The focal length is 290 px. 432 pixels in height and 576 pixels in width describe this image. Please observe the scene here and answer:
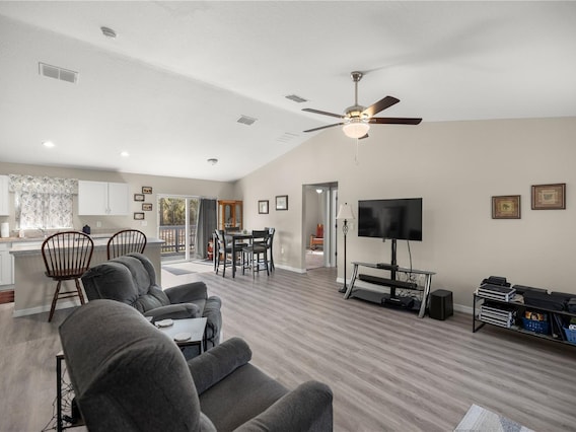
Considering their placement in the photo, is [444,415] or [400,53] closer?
[444,415]

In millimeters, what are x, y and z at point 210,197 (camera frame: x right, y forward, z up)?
(-2276, 8749, 555)

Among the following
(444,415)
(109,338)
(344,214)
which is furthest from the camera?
(344,214)

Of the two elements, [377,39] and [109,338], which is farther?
[377,39]

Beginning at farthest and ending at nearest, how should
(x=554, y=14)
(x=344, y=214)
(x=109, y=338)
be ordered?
(x=344, y=214) > (x=554, y=14) > (x=109, y=338)

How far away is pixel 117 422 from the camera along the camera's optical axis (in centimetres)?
75

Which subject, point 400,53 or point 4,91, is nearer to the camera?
point 400,53

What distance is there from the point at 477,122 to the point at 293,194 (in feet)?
13.2

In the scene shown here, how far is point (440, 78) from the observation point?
278 cm

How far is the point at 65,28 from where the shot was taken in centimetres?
269

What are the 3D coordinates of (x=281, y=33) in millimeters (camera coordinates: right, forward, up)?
(-49, 2378, 1479)

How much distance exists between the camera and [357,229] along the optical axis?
5.40 m

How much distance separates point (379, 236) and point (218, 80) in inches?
126

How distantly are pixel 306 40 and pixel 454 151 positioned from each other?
9.55 ft

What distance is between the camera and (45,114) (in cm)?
423

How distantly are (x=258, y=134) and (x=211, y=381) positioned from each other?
4.94 m

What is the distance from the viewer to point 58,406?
169 centimetres

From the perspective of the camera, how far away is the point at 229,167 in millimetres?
7688

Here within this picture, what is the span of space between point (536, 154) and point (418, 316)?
2.52 m

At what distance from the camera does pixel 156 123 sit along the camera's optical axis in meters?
4.89

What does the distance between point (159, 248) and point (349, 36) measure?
4.21m

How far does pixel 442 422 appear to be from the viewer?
76.4 inches

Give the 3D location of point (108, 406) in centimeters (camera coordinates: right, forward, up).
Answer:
(-45, 75, -47)
